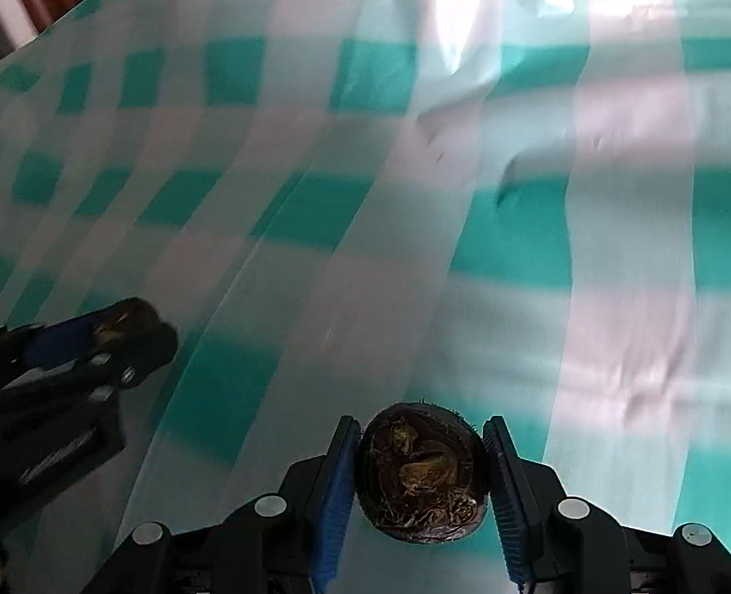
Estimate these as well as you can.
Depth-wise, point (594,144) or point (657,543): which comes first? -> I'd say point (657,543).
What distance is point (539,321) from the camera at (cm)? No need to be exact. -> That's 16 cm.
farther from camera: point (226,406) or point (99,244)? -> That's point (99,244).
Can you see whether point (339,308) or point (684,167) is farther from the camera? -> Point (339,308) is further.
How far is point (684,167) from point (657,543) (cm)? No need to be exact. -> approx 14 cm
